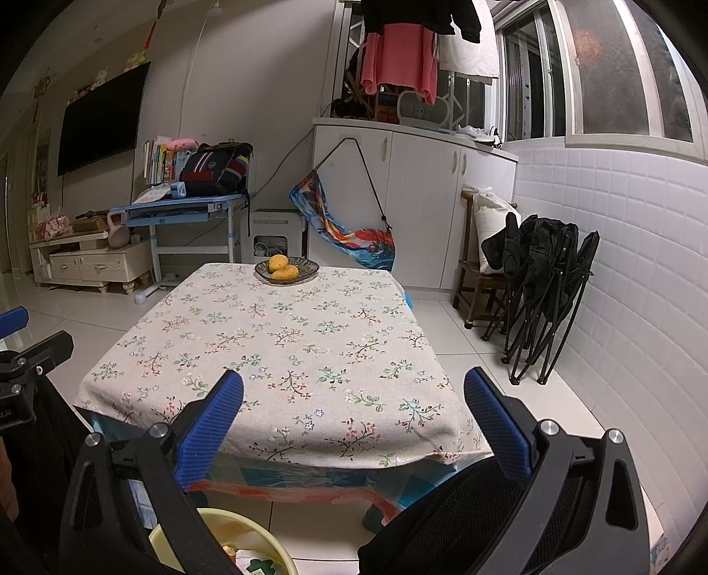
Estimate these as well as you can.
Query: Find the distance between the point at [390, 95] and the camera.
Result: I'd estimate 1.4 m.
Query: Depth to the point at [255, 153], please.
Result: Approximately 1.4 m.
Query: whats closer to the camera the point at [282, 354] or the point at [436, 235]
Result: The closer one is the point at [282, 354].
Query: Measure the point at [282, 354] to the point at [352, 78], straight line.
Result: About 1.9 m apart.
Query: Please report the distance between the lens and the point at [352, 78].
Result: Roughly 1.4 m.
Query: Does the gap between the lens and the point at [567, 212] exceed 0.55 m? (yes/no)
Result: yes
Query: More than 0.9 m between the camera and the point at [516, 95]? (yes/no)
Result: yes
